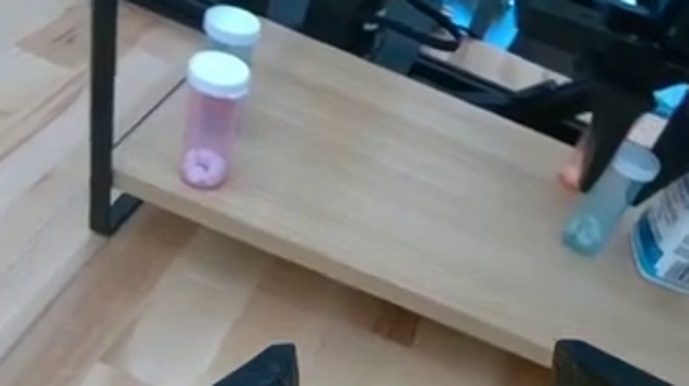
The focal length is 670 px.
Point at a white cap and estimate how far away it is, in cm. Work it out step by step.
Location: (217, 71)
Endpoints: (188, 75), (248, 75)
Span in the image = 248 - 188 = 60 px
Physical span ≈ 2.5 cm
Distance = focal length · physical span / span in the image = 670 · 2.5 / 60 = 27.9 cm
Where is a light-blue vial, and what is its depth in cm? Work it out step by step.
Location: (634, 168)
Endpoints: (573, 248), (647, 148)
Span in the image = √((647 - 573)² + (248 - 148)²) = 124 px
Physical span ≈ 6.6 cm
Distance = focal length · physical span / span in the image = 670 · 6.6 / 124 = 35.7 cm
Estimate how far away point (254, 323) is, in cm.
33.3
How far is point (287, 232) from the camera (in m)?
0.319
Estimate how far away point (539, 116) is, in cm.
47.9
